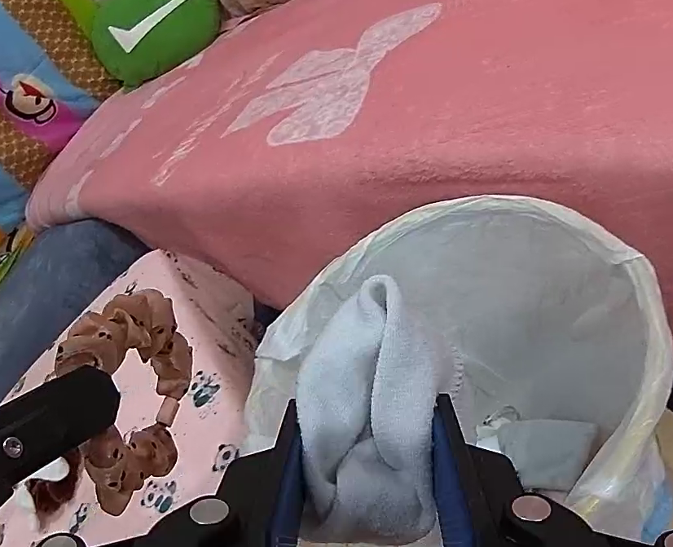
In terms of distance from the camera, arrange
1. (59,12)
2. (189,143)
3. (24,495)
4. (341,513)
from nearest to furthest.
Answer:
(341,513) < (24,495) < (189,143) < (59,12)

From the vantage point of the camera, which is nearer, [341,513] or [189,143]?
[341,513]

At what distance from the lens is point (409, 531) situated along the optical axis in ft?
0.311

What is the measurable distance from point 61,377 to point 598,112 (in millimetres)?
324

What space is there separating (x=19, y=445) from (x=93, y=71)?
134.2 cm

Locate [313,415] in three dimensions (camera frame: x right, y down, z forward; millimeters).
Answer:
(-5, 29, 101)

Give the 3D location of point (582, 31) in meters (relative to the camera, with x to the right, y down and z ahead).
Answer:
(0.202, -0.207, 0.354)

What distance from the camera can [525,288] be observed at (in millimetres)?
345

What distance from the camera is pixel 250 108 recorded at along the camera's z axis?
0.594m

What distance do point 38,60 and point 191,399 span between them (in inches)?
43.79

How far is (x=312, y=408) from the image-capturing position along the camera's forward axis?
102 millimetres

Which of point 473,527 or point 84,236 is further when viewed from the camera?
point 84,236

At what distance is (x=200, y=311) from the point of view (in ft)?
1.550

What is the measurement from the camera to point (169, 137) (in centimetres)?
69.9

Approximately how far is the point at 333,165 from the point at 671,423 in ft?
1.263

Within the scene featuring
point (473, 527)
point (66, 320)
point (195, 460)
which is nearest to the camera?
point (473, 527)

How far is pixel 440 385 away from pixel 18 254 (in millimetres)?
1239

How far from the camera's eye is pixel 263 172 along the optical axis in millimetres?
469

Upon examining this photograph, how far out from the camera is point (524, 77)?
35.0 cm

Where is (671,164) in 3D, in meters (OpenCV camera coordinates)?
(0.192, -0.066, 0.241)

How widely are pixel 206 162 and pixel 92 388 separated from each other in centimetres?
46.4

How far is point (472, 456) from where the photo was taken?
3.43 inches

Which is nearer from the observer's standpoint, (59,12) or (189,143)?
(189,143)
